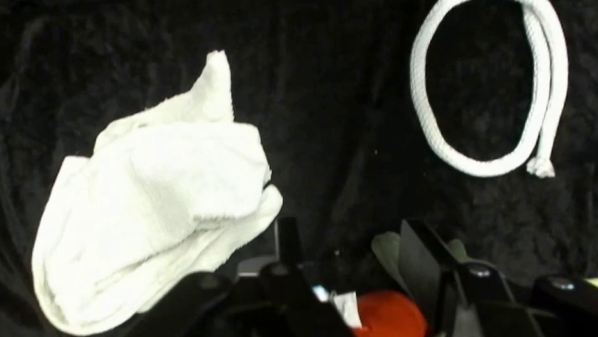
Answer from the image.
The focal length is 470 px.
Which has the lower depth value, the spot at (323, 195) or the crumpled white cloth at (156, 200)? the crumpled white cloth at (156, 200)
